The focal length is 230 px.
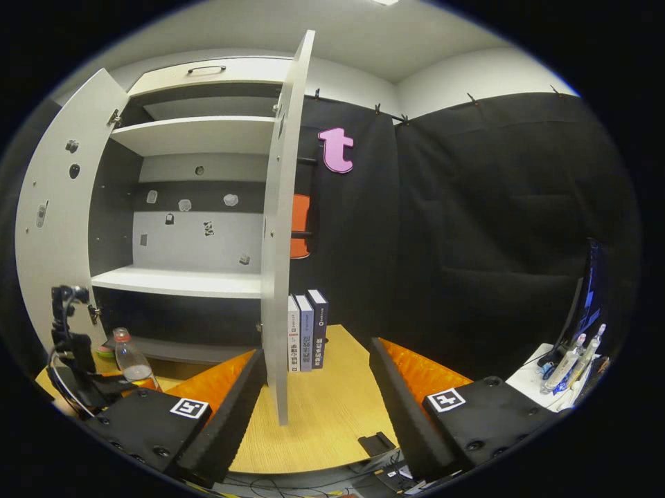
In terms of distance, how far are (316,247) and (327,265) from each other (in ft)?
0.36

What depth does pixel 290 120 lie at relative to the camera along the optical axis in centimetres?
20.7

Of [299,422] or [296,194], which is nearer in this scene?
[299,422]

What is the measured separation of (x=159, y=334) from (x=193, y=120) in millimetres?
709

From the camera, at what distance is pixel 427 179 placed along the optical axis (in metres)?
1.00

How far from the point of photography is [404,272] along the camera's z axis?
3.622 ft

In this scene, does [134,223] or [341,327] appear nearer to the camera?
[134,223]

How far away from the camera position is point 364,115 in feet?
3.43

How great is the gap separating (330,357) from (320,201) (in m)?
0.76

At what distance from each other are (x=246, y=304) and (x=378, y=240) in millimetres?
708

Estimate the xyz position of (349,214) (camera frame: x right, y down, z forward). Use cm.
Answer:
(8.3, -18.8, 104.1)

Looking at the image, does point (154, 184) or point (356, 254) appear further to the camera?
point (356, 254)

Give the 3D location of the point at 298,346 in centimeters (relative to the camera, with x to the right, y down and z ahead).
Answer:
(-9.7, 33.2, 60.3)

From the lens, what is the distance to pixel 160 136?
40.3 centimetres

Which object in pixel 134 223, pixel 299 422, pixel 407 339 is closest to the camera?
pixel 299 422

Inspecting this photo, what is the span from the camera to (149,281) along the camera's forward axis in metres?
0.40

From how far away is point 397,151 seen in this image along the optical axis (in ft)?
3.73

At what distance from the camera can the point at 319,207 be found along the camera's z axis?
3.265 ft

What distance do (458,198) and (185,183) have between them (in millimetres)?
1099

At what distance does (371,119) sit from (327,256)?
92.3 centimetres

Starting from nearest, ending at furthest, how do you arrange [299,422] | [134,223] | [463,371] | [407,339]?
[299,422] → [134,223] → [463,371] → [407,339]

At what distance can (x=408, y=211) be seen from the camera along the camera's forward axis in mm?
1099

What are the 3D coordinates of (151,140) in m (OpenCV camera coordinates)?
(-0.516, -0.373, 0.410)
